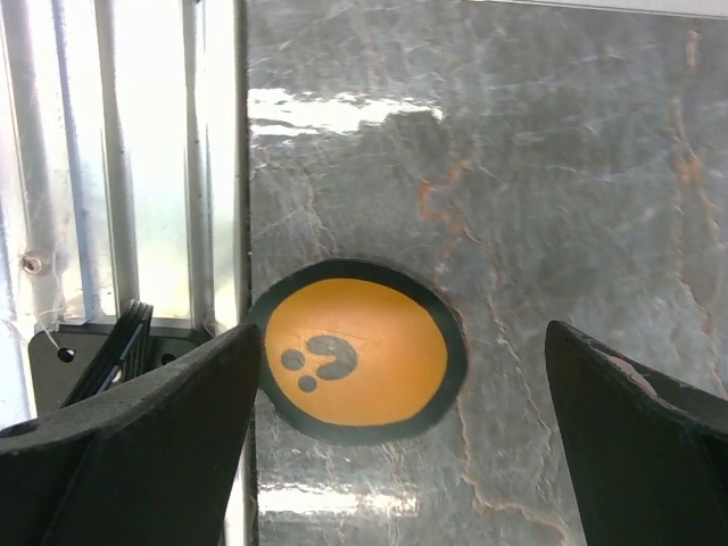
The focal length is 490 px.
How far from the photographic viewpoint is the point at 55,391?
0.210m

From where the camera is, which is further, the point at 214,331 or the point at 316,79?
the point at 214,331

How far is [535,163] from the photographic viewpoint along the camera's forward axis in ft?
0.591

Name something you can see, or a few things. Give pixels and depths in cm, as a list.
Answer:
- metal rail [89,171]: 19.0 cm
- orange disc [355,354]: 20.3 cm

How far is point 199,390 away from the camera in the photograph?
0.360ft

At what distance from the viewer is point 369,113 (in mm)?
180

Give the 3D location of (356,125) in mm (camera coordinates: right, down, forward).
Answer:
(-2, -54, 181)

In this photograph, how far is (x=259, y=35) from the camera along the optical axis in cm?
17.6

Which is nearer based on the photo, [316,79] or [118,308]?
[316,79]

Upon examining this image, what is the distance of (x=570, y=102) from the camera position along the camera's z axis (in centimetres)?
17.4

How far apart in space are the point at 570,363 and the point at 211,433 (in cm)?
8.9

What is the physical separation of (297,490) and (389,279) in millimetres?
107

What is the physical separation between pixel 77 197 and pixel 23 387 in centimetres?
8.5

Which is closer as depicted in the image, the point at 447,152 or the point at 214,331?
the point at 447,152

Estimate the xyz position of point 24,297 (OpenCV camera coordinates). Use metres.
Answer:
(-0.132, 0.010, 0.202)

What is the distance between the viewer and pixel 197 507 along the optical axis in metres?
0.108

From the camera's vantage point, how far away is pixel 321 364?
205 mm

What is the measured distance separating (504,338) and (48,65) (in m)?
0.196
